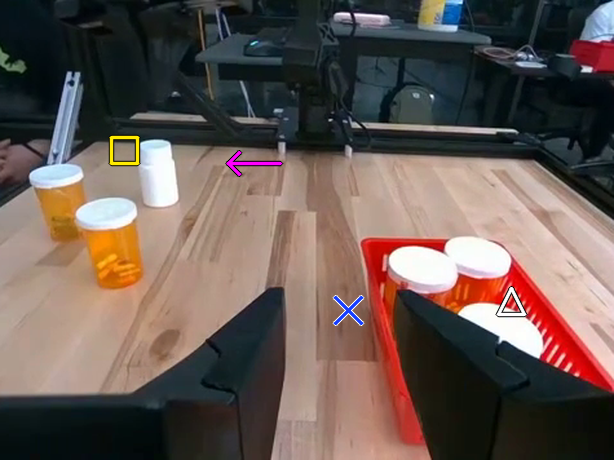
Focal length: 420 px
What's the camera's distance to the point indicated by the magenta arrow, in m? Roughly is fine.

0.62 metres

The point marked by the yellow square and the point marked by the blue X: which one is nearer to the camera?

the point marked by the blue X

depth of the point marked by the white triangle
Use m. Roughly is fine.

0.30 metres

